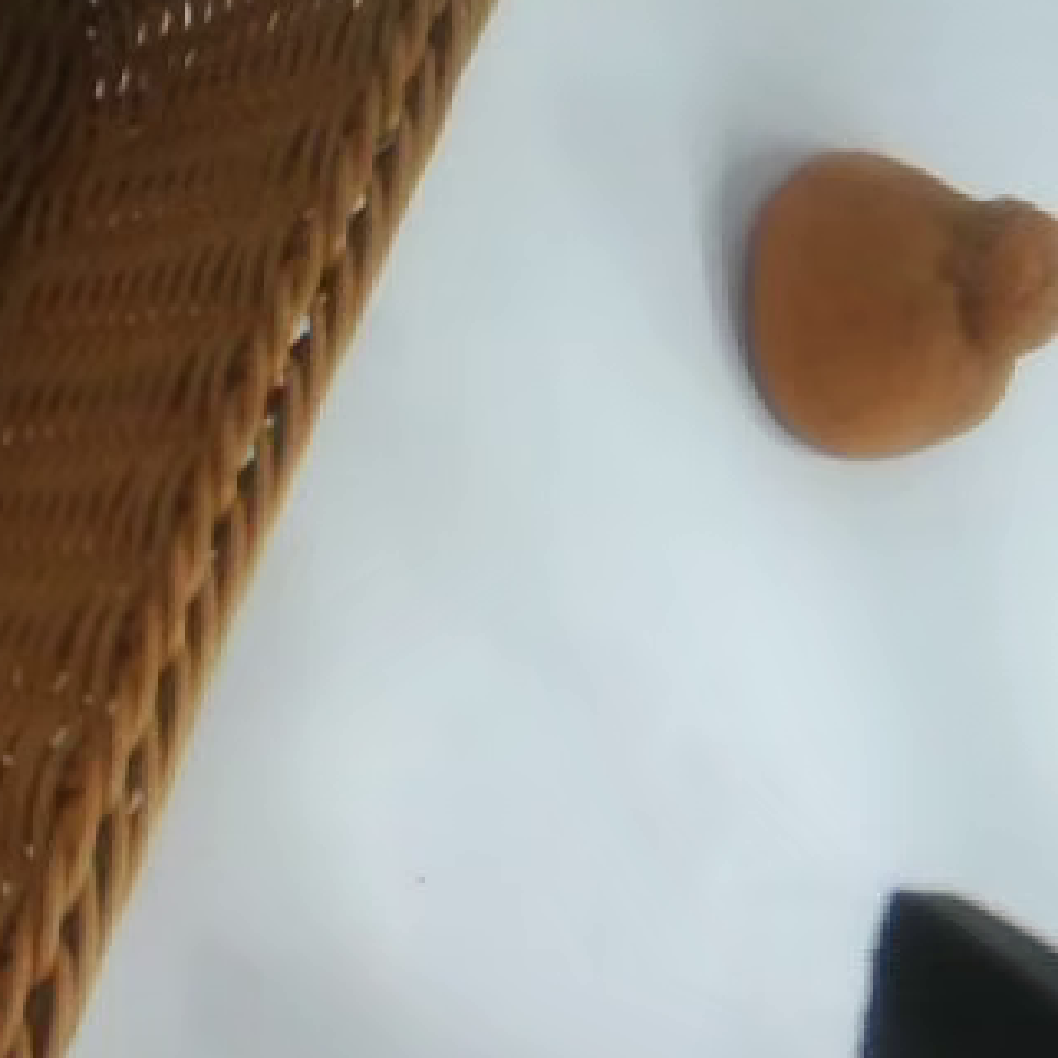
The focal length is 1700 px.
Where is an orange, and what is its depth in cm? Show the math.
Position in the image: (894, 294)
Opposite edges: (744, 268), (1023, 359)
Span in pixels = √((1023 − 744)² + (359 − 268)²) = 293 px
True span ≈ 7.6 cm
Distance from the camera = focal length × true span / span in pixels = 1700 × 7.6 / 293 = 44.1 cm
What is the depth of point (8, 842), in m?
0.236
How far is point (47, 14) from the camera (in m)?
0.332
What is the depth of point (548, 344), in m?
0.428
